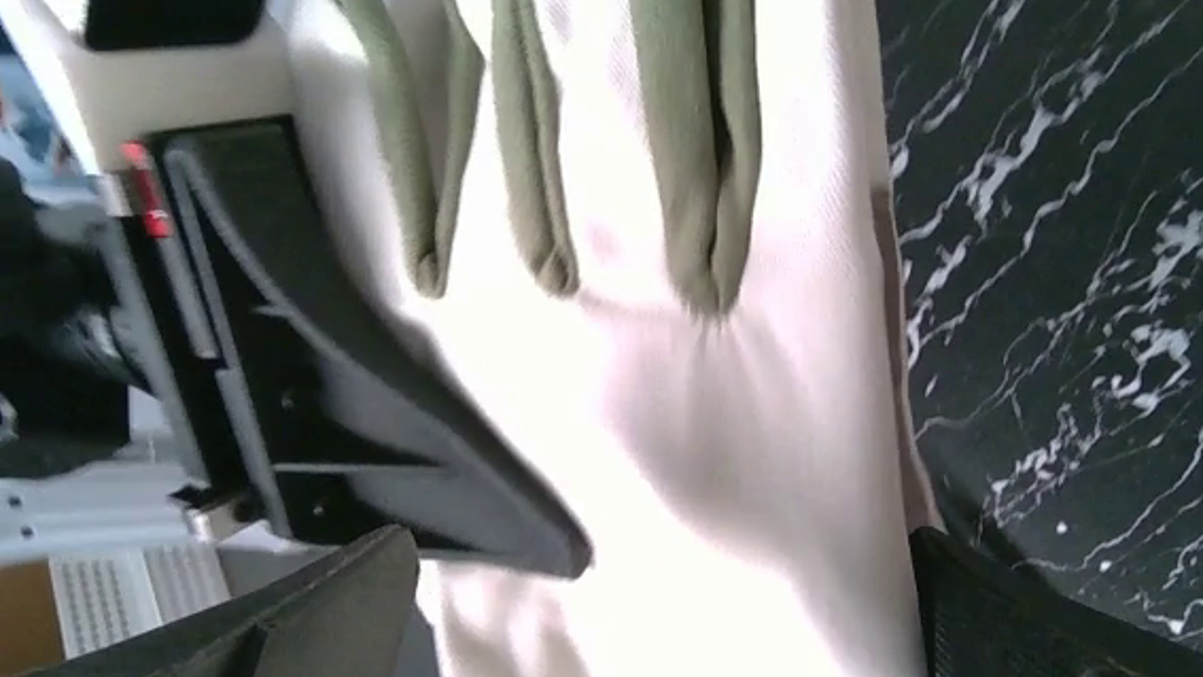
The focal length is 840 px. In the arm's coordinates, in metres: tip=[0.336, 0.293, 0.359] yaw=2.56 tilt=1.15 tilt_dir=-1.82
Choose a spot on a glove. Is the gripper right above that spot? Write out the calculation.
Glove: pixel (641, 266)
Going straight down, the gripper lands at: (670, 543)
Error right in the picture ≈ 0.004 m
Error up in the picture ≈ 0.047 m
Picture right, in the arm's axes = (cos(yaw), sin(yaw)) = (cos(2.56), sin(2.56)) = (-0.836, 0.549)
Picture up, in the arm's axes = (-sin(yaw), cos(yaw)) = (-0.549, -0.836)
Move = error right * picture right + error up * picture up = 0.004 * (-0.836, 0.549) + 0.047 * (-0.549, -0.836) = (-0.029, -0.037) m
Goal = tip + move = (0.336, 0.293) + (-0.029, -0.037) = (0.307, 0.256) m
Length of the move = sqrt((-0.029)^2 + (-0.037)^2) = 0.047 m
Lined up (within 0.02 m)? 0.047 >= 0.02, so no
